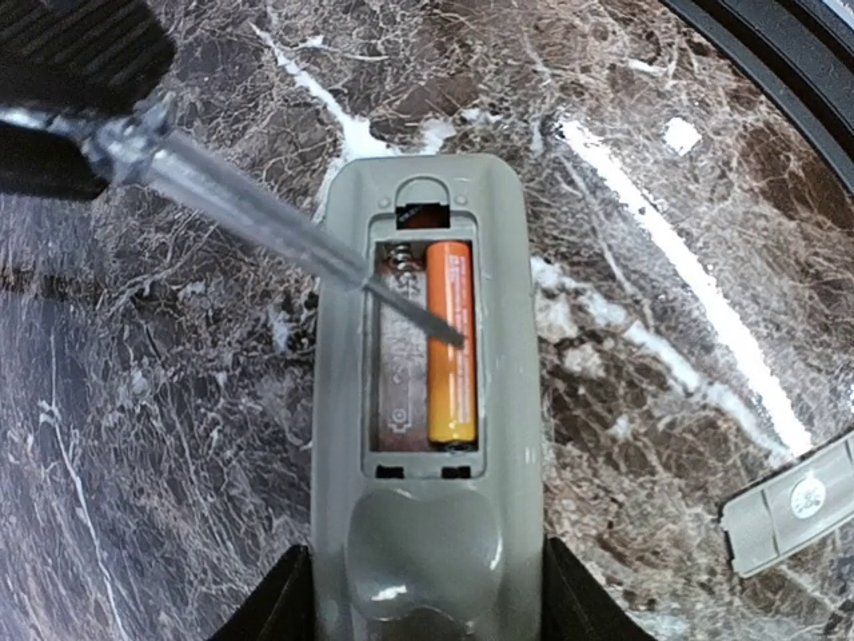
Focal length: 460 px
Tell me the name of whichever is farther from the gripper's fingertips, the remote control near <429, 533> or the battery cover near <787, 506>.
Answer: the battery cover
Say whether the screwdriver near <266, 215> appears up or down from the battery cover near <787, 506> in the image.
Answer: up
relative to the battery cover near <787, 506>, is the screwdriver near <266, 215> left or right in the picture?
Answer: left
